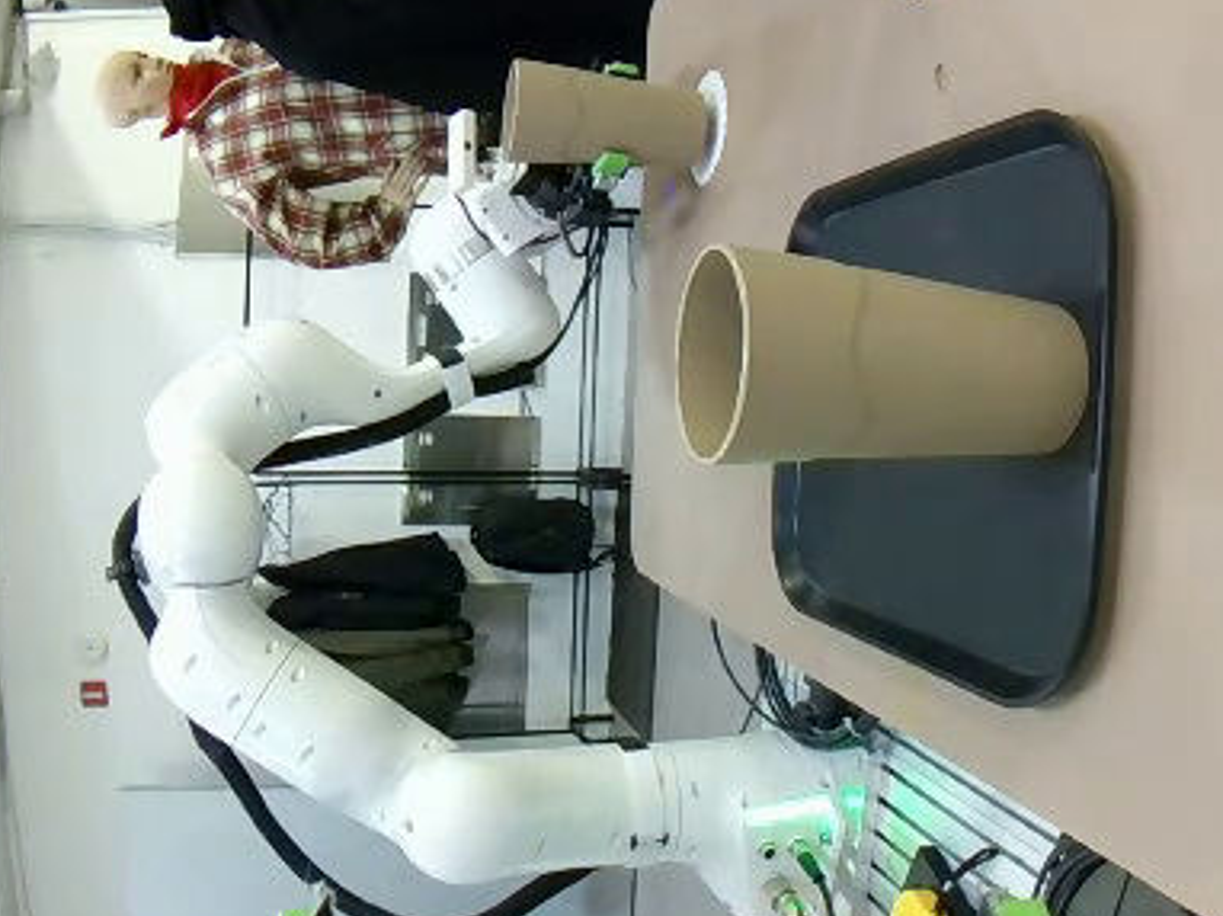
To spot the cup near the beginning of an edge-to-edge sweep of the photo, should the sweep begin at the right or left edge?
Right.

If a hand at the photo's centre retreats from the tray at pixel column 955, row 562, does it go left or right?
Left.

